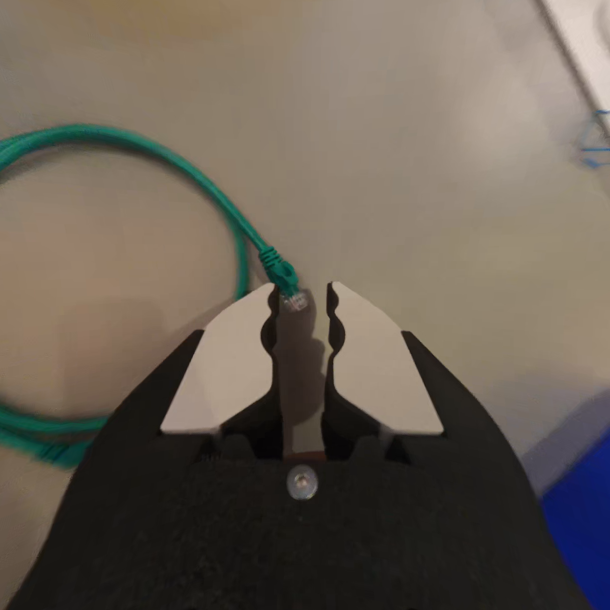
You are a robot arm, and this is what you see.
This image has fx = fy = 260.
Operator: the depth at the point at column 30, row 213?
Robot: 14.2 cm
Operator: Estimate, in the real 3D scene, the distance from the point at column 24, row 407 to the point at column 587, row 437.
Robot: 36.3 cm
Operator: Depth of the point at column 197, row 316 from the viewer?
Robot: 15.2 cm
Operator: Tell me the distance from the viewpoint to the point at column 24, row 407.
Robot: 13.2 cm
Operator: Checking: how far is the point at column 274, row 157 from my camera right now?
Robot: 17.0 cm
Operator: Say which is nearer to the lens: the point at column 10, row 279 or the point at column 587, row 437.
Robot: the point at column 10, row 279
